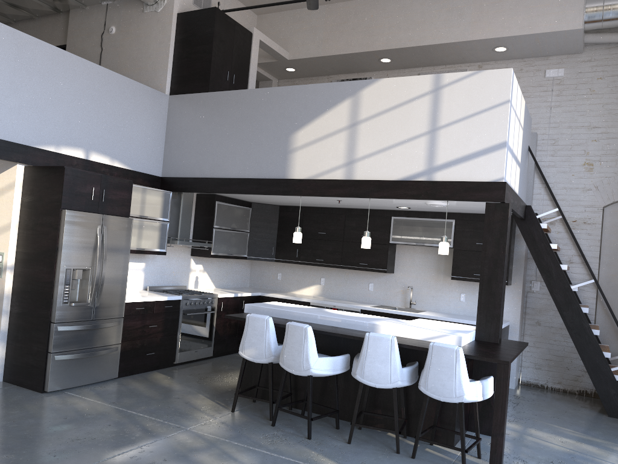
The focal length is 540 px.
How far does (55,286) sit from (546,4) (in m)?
6.66

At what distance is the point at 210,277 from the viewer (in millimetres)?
8241

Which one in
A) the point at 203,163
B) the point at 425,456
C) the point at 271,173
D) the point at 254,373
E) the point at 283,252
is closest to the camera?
the point at 425,456

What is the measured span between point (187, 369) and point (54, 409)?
6.76ft

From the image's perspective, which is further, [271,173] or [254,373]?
[271,173]

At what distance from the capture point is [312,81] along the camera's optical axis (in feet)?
30.5

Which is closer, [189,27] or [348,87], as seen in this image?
[348,87]

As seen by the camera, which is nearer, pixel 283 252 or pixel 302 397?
pixel 302 397

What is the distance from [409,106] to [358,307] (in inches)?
119

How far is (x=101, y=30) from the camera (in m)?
7.85

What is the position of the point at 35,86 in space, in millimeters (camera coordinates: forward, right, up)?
(5488, -2801, 1573)

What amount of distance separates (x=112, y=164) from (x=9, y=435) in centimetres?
337

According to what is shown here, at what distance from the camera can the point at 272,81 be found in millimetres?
9457

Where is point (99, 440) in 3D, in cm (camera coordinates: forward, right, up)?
(406, -159, -152)

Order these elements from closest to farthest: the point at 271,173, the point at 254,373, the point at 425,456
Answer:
1. the point at 425,456
2. the point at 254,373
3. the point at 271,173

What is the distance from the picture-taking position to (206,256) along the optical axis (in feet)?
25.1

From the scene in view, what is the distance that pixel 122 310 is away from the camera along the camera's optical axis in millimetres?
5827

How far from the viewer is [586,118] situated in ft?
23.8

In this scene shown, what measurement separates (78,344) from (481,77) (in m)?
4.80

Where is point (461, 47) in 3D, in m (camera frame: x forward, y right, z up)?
(7.49, 2.13, 2.70)

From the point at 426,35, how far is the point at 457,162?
3.05 m

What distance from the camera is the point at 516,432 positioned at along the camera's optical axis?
5.19m

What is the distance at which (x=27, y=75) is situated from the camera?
5400 millimetres
